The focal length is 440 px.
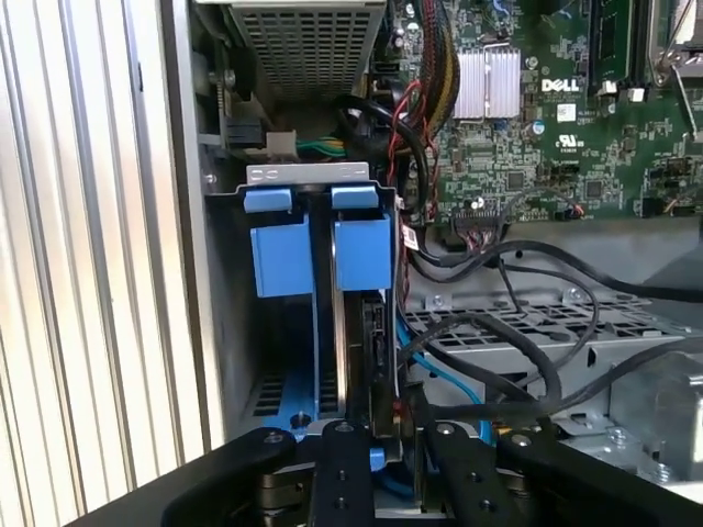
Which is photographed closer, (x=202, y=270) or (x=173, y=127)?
(x=202, y=270)

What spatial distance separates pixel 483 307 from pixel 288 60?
0.207m

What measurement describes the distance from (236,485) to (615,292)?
315 mm

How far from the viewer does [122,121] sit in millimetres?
301

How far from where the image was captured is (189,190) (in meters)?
0.144

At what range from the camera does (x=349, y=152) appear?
0.237m

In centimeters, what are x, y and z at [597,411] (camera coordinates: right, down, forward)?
(13.8, 8.0, 24.2)

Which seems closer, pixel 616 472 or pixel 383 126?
pixel 616 472

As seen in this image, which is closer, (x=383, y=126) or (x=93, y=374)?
(x=383, y=126)

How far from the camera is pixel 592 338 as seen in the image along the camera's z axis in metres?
0.241

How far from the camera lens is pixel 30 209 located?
0.300 meters

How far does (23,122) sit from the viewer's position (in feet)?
0.956

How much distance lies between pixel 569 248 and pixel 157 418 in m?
0.337

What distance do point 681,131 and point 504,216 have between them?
14.2 cm

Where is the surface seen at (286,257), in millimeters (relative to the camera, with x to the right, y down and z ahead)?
(-24, -4, 161)

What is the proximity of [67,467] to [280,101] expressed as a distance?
313 mm

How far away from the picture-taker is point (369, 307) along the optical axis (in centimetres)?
17.2

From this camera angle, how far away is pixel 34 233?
30.3 cm

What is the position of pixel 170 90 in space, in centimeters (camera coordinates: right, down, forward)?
(-12.6, -12.5, 30.2)

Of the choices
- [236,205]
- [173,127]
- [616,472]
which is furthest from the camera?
[173,127]

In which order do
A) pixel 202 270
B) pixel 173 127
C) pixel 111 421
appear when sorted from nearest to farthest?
pixel 202 270 < pixel 173 127 < pixel 111 421

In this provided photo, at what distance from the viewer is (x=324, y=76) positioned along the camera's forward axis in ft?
0.719

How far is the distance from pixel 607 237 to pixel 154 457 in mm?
385
